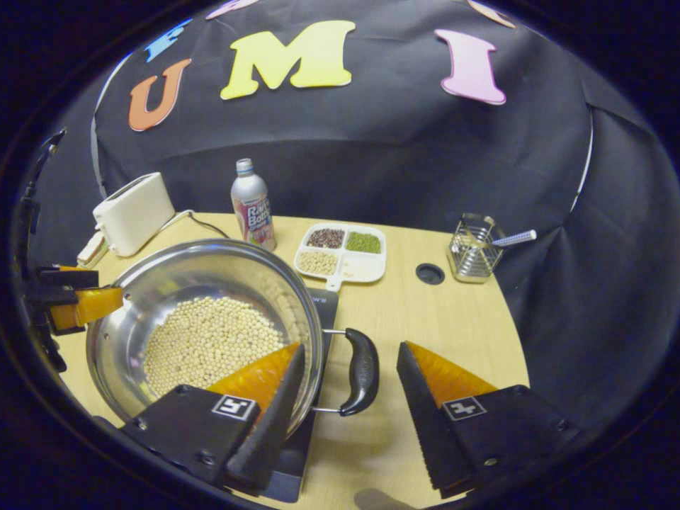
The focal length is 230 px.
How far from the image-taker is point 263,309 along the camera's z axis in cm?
23.5

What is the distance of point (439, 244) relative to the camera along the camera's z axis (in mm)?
447

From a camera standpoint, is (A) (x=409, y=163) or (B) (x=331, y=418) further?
(A) (x=409, y=163)

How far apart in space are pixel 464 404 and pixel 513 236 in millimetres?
314

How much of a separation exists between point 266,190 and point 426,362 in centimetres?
36.5

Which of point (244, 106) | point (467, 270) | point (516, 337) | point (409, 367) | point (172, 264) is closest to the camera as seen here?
point (409, 367)

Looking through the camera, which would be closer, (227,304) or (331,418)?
(331,418)

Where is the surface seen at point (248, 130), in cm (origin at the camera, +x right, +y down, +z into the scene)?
(-24.9, -38.1, 49.7)

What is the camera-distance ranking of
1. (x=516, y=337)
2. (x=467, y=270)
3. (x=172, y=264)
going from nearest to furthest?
1. (x=172, y=264)
2. (x=516, y=337)
3. (x=467, y=270)

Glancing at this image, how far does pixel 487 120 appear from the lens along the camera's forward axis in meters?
0.371

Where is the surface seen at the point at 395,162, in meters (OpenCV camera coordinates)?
(0.133, -0.257, 0.507)

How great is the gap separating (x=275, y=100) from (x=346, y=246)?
46.5 cm

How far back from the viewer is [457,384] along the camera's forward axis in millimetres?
80

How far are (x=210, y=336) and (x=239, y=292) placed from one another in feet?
0.230

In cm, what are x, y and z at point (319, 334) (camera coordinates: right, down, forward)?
(-1.4, 6.3, 15.1)

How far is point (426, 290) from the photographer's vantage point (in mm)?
345

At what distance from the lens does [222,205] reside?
2.191 ft

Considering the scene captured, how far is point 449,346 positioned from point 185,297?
357 millimetres

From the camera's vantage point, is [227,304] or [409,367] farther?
[227,304]

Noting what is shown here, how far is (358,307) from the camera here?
0.321 meters

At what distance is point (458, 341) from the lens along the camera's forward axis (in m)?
0.266

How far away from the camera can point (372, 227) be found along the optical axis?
0.498m

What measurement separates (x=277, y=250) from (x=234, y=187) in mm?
164
